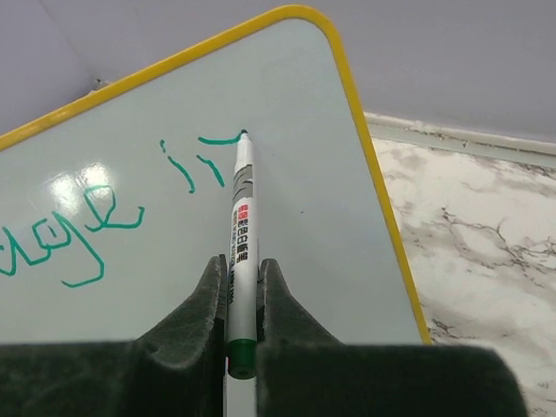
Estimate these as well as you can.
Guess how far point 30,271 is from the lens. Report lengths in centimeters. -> About 22.6 cm
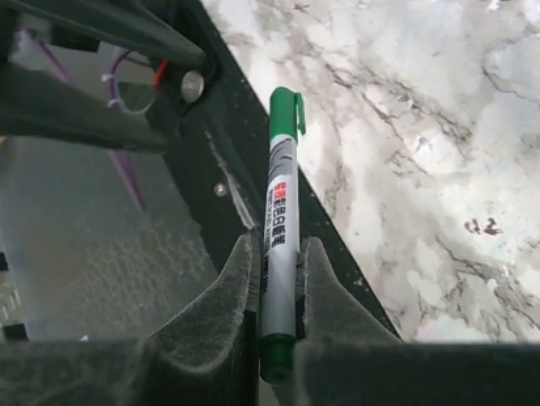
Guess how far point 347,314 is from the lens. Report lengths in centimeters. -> About 9.1 cm
